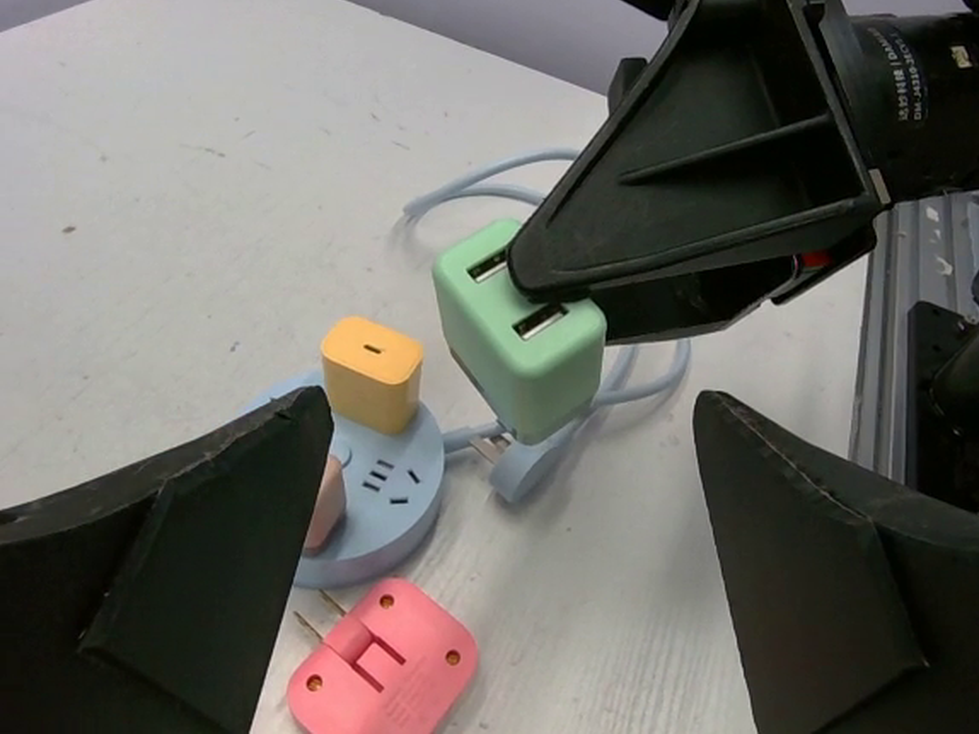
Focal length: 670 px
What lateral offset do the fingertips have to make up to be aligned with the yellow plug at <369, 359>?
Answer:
6.6 centimeters left or so.
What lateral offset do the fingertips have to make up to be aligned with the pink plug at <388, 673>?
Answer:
5.1 centimeters left or so.
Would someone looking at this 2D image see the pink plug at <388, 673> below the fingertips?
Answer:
Yes.
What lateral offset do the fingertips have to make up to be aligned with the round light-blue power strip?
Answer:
5.8 centimeters left or so.
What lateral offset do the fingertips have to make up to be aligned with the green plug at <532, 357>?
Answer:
0.5 centimeters right or so.
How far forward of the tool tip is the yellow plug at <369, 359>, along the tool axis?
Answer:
9.2 centimeters or so.
